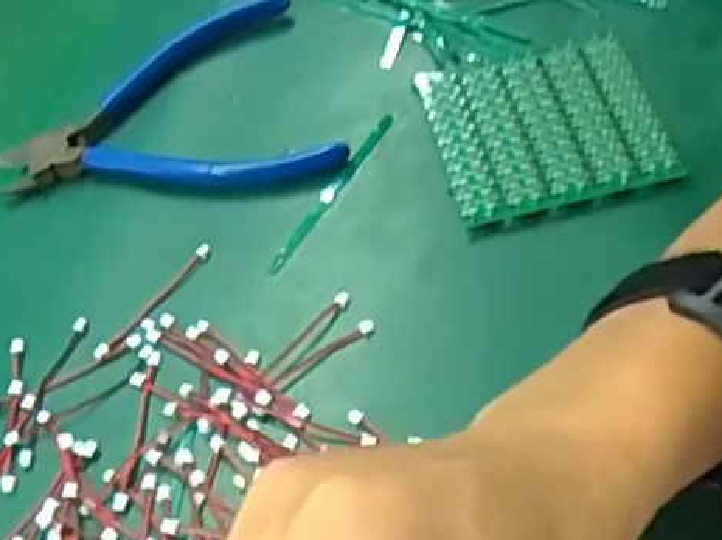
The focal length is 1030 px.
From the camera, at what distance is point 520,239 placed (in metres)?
0.394

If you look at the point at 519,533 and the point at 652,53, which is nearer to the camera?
the point at 519,533

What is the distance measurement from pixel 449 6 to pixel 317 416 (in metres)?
0.207

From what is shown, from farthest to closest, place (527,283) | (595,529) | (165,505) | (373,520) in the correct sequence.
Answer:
1. (527,283)
2. (165,505)
3. (595,529)
4. (373,520)

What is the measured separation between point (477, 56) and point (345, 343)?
149 mm

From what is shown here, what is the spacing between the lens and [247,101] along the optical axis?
18.03 inches

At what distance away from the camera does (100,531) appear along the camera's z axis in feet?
1.136

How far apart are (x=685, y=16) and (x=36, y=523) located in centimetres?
33.7

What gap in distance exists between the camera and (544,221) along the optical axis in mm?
394

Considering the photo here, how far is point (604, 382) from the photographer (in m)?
0.246

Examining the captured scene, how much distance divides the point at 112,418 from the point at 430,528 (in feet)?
0.674

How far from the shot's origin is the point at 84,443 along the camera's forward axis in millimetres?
366

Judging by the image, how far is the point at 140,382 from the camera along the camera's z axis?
377 mm

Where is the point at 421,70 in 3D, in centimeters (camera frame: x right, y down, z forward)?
(2.7, -8.9, 45.1)

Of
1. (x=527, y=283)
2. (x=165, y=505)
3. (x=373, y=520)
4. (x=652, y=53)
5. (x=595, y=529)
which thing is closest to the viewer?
(x=373, y=520)

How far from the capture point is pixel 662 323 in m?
0.265

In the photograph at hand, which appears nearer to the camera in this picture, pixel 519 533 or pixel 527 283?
pixel 519 533

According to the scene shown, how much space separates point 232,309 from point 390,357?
62mm

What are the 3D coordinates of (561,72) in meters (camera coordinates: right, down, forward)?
(0.085, -0.084, 0.431)

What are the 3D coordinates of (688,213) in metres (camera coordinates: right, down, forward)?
(0.128, -0.022, 0.397)

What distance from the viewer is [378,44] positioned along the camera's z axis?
465 mm

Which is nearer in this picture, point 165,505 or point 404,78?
point 165,505

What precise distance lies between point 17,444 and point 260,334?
9.0 cm
